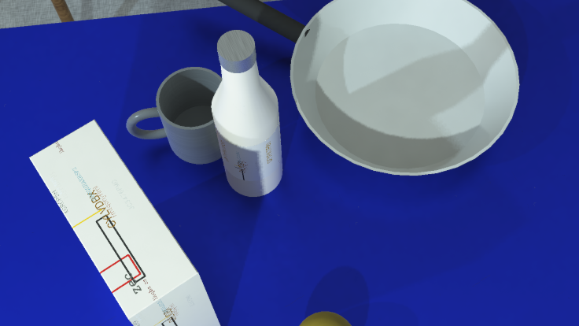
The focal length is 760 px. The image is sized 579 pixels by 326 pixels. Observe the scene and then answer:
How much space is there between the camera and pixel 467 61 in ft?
2.804

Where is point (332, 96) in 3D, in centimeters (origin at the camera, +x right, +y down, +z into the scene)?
(4.7, -7.3, 83.9)

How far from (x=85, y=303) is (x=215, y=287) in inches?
5.07

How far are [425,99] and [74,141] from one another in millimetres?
398

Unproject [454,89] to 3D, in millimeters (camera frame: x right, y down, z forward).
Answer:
(182, -81, 839)

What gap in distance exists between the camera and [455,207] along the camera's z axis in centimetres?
78.3

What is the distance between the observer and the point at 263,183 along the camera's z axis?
2.514 feet

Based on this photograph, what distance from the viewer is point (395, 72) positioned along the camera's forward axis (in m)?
0.850

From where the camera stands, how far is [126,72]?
863 mm

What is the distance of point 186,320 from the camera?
0.623 meters

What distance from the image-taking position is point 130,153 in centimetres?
81.8

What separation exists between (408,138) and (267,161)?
172 mm

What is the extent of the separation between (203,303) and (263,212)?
18.7cm

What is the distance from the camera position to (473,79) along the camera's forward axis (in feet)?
2.769

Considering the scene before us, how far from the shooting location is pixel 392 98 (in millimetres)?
836

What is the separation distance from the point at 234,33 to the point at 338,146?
0.763 feet

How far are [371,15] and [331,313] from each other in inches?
14.11

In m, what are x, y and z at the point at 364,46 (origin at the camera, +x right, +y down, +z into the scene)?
(0.086, -0.132, 0.866)
